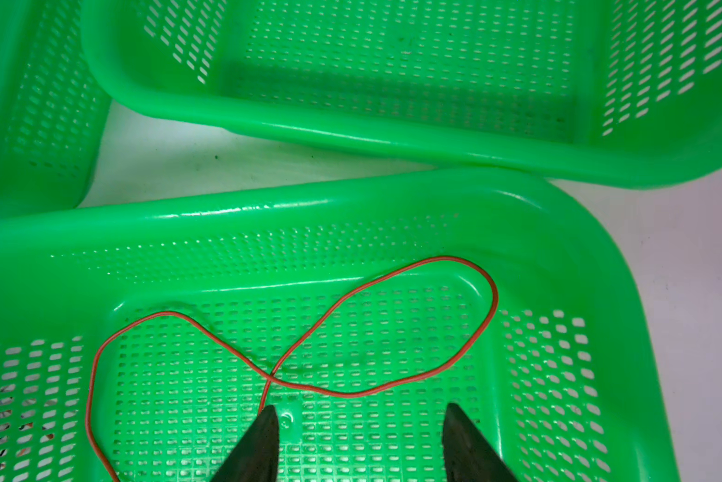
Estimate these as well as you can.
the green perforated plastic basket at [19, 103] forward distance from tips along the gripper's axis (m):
0.16
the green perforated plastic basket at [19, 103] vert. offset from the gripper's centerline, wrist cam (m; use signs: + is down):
-0.07
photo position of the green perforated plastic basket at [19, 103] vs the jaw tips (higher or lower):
higher
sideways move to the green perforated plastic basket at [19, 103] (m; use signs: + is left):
0.21
